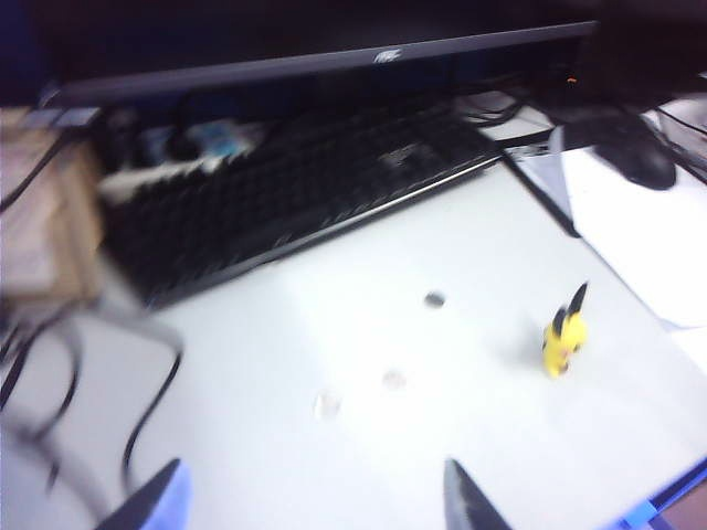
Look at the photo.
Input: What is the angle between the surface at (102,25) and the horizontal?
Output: 89 deg
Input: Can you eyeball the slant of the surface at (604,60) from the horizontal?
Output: 88 deg
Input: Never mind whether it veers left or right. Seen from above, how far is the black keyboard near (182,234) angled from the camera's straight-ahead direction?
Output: 51 deg
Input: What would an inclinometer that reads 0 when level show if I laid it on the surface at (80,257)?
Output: 70 deg
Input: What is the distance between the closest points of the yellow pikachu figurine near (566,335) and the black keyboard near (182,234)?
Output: 20.0 cm
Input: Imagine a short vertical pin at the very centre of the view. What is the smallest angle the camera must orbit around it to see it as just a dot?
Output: 46 deg
